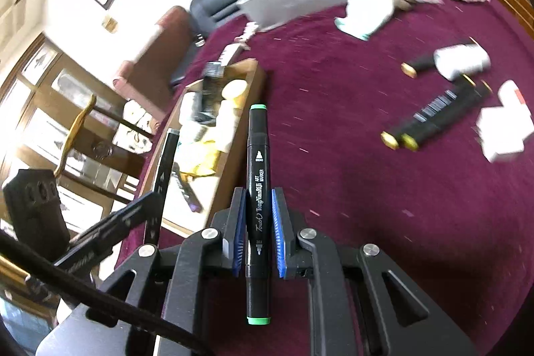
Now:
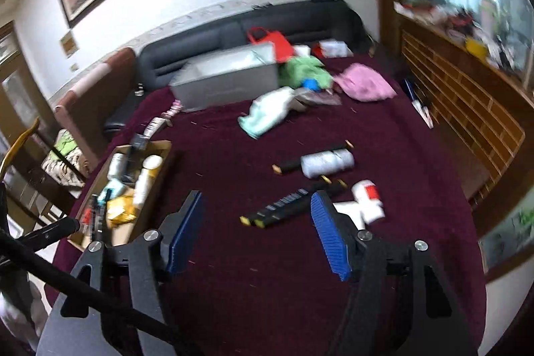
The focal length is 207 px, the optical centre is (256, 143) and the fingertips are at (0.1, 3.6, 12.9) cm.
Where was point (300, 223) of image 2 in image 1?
[458, 138]
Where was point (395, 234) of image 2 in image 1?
out of view
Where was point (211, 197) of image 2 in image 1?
[329, 114]
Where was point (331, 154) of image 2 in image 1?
[465, 47]
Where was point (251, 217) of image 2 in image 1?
[396, 134]
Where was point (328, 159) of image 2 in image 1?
[466, 52]
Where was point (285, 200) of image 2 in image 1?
[435, 106]
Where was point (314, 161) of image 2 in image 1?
[451, 56]
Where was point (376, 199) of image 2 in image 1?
[525, 105]
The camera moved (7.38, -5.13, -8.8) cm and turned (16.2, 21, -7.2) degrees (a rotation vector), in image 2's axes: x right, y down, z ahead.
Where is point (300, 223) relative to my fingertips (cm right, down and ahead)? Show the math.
Same point in image 1: (458, 138)
Lens distortion: too large to triangulate
Depth by eye ≈ 27.7 cm
Right of the camera ≈ 6.3 cm
Down from the camera ≈ 11.5 cm
From the fingertips = (right, down, depth) − fingertips = (6.3, 11.5, 27.7) − (0.1, 3.6, 12.9) = (6.2, 7.9, 14.8) cm
Between the fingers? no
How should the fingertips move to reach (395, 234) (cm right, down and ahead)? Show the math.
Same point in image 1: out of view, so can't triangulate
Depth by eye ≈ 22.0 cm
Right of the camera ≈ 19.4 cm
Down from the camera ≈ 12.7 cm
From the fingertips = (right, down, depth) − fingertips = (19.4, 12.7, 22.0) − (0.1, 3.6, 12.9) = (19.3, 9.1, 9.1) cm
Between the fingers? no
